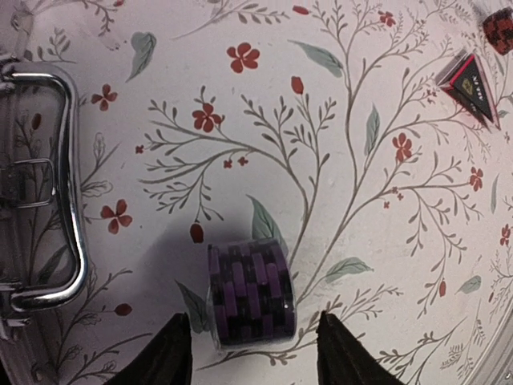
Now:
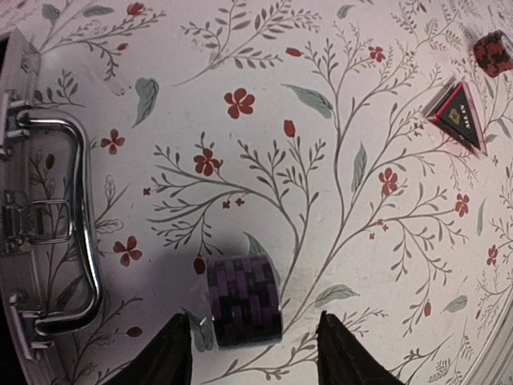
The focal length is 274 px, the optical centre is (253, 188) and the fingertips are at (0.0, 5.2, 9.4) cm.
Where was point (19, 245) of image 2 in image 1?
[0, 210]
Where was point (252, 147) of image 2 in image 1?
[256, 103]
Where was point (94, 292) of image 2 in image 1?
[78, 265]
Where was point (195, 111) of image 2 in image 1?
[195, 65]
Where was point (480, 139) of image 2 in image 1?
[493, 113]
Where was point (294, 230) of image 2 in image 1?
[303, 194]
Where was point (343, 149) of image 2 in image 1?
[355, 110]
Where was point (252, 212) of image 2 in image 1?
[256, 173]
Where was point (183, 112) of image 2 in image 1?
[182, 66]
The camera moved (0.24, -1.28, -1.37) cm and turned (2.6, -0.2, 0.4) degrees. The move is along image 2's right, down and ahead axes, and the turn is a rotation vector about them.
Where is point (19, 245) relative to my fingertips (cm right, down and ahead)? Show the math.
Same point in image 1: (0, 210)
Lens distortion: too large to triangulate
Depth ~ 9.2 cm
Right of the camera ~ -10.8 cm
Down from the camera ~ 2.6 cm
From the fingertips = (right, down, depth) - fingertips = (-10.8, 2.6, 9.2) - (0.0, 5.2, 9.4) = (-10.8, -2.6, -0.2) cm
Between the fingers? no
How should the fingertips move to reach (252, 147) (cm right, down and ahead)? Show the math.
Same point in image 1: (256, 103)
Lens distortion: small
Without the rotation = (256, 103) rotated by (-2.6, 0.2, -0.4) degrees = (256, 116)
Disparity in y = 116 - 147 = -31 px
Pixels from centre = 116 - 188 = -72 px
Depth = (focal length * move down - pixels from centre * move ahead) / disparity = (274 * (-1.28) - (-72) * (-1.37)) / (-31) = (-350.72 - 98.64) / (-31) = -449.36 / (-31) = 14.5 cm
Right of the camera = (x - centre x) * depth / focal length = (252 - 253) * 14.5 / 274 = -0.1 cm
Down from the camera = (y - centre y) * depth / focal length = (147 - 188) * 14.5 / 274 = -2.2 cm
From the fingertips = (right, down, depth) - fingertips = (-0.1, -2.2, 14.5) - (0.0, 5.2, 9.4) = (-0.1, -7.4, 5.1) cm
Between the fingers? no
